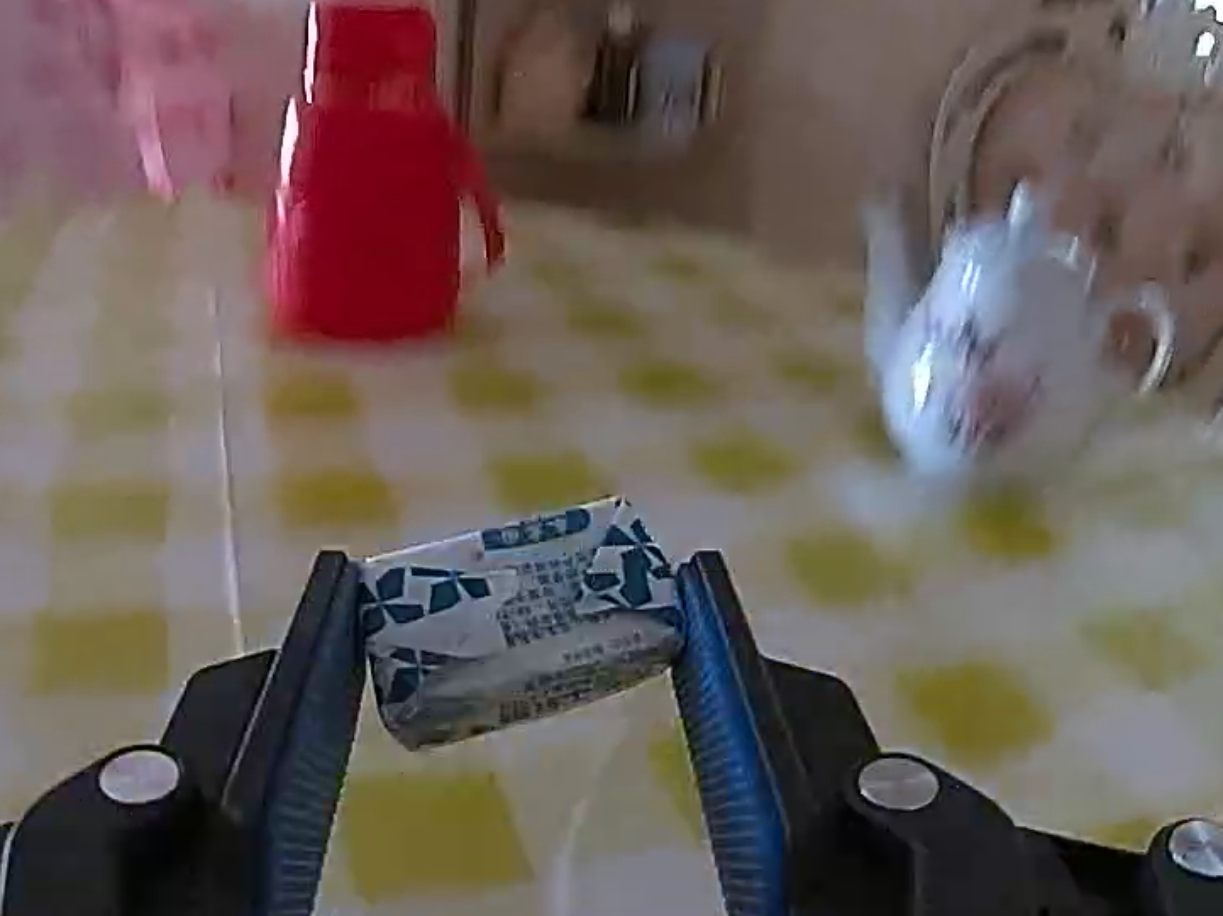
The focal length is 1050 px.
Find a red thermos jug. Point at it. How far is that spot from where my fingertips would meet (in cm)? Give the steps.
Where the fingertips would meet: at (523, 617), depth ≈ 12.9 cm
Red thermos jug: at (375, 175), depth ≈ 67.1 cm
Forward = object depth - fingertip depth = 67.1 - 12.9 = 54.2 cm
Right of the fingertips ≈ -9.2 cm
Down from the fingertips ≈ -13.7 cm
Distance = √(forward² + right² + down²) = √(54.2² + (-9.2)² + (-13.7)²) = 56.7 cm
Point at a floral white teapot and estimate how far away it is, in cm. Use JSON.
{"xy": [996, 366], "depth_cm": 51.2}
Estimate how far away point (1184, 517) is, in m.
0.520
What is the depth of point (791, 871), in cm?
6.6
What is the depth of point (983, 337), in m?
0.517
